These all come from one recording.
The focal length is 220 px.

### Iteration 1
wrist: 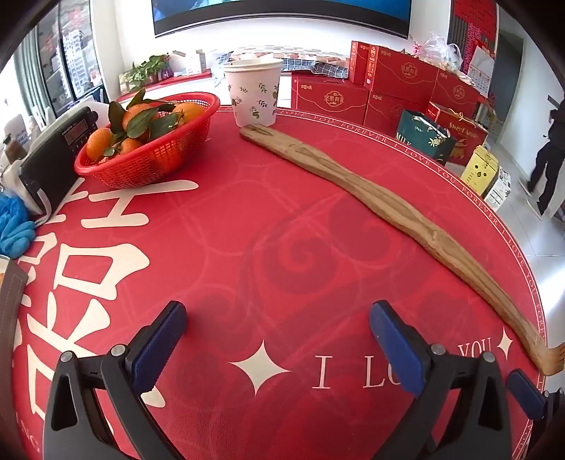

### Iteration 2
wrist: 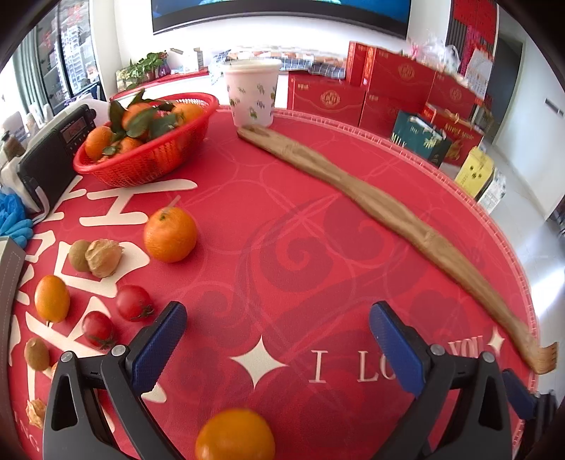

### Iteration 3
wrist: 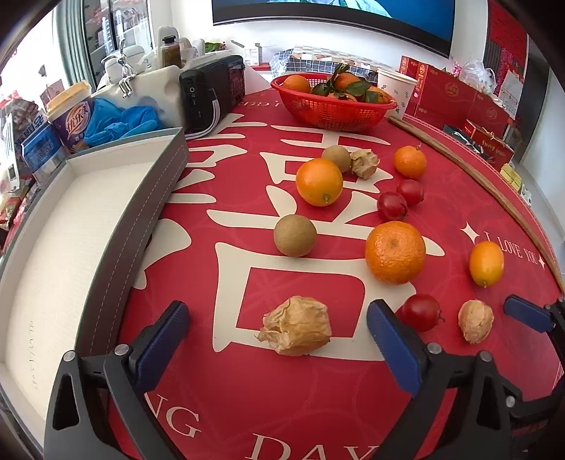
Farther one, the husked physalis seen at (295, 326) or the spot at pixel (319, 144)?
spot at pixel (319, 144)

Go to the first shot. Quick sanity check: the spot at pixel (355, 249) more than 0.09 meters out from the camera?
yes

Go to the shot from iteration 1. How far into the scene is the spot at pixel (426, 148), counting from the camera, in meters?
0.801

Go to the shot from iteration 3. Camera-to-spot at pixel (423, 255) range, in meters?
0.103

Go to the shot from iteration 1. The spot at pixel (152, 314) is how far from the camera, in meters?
0.111

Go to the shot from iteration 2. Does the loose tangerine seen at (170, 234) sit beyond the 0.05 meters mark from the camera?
yes

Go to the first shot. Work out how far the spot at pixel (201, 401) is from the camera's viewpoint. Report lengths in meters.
0.084

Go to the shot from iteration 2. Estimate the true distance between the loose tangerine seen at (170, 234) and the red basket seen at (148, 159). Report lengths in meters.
0.084

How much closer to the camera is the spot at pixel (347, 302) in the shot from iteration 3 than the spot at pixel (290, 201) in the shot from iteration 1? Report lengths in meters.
0.047

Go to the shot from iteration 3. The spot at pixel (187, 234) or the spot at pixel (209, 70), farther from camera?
spot at pixel (209, 70)

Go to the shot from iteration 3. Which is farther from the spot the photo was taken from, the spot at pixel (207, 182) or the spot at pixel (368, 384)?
spot at pixel (207, 182)

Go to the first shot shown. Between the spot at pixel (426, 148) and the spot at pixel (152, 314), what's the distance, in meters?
1.174

